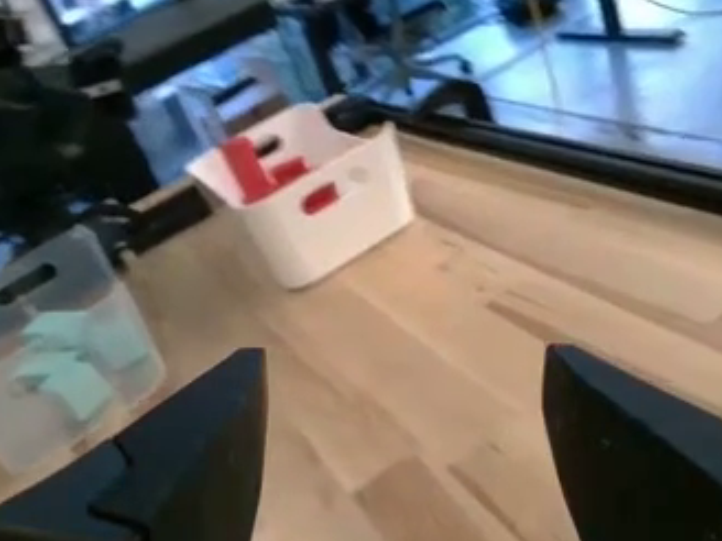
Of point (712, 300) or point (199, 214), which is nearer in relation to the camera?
point (712, 300)

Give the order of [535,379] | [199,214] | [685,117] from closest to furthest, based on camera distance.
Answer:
1. [535,379]
2. [199,214]
3. [685,117]

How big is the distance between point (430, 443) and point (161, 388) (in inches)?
8.78

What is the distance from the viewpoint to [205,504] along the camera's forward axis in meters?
0.07

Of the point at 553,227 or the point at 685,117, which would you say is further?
the point at 685,117

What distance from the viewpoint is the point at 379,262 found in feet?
1.79

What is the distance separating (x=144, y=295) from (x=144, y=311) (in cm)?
3.2

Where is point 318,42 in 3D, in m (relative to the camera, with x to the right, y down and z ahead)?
(-0.191, -1.004, 3.116)

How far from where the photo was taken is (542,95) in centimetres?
321.7

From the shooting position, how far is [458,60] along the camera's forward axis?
3745mm

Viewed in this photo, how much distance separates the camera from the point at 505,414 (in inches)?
14.39

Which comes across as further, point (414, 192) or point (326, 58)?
point (326, 58)

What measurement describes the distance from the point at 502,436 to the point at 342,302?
191 mm

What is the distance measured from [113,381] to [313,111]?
0.33 metres

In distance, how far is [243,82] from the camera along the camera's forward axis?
3.29 metres

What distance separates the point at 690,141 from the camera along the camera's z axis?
2388 mm

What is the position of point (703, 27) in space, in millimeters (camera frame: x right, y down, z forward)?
(1528, -1089, 3181)

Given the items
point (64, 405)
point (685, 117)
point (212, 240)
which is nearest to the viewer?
point (64, 405)

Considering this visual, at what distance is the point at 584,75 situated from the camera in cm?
323.0

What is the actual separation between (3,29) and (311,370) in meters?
0.38

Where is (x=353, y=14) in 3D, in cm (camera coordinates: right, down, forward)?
(-3.6, -112.0, 308.6)

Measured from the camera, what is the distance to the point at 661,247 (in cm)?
43.5

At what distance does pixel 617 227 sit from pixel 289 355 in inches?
9.16
